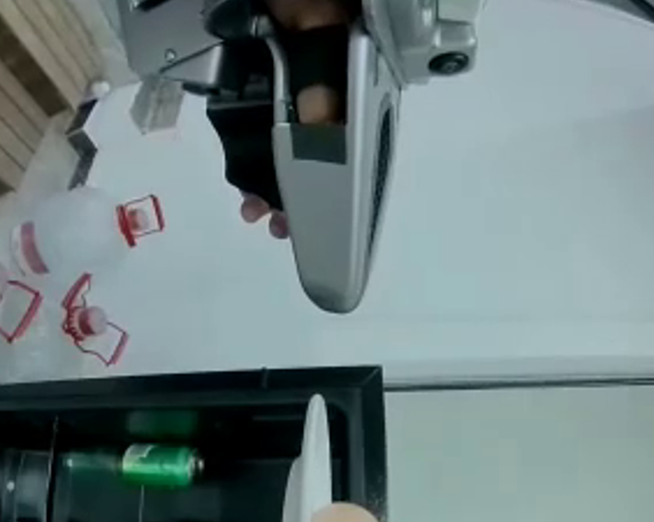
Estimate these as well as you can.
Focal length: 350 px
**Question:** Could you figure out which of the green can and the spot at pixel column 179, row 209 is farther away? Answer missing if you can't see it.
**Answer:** the spot at pixel column 179, row 209

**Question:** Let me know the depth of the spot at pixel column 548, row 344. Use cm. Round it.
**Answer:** 85 cm

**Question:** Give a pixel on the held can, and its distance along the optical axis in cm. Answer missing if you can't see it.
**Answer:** missing

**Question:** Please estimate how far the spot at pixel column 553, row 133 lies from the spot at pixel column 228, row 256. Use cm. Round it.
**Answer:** 130 cm

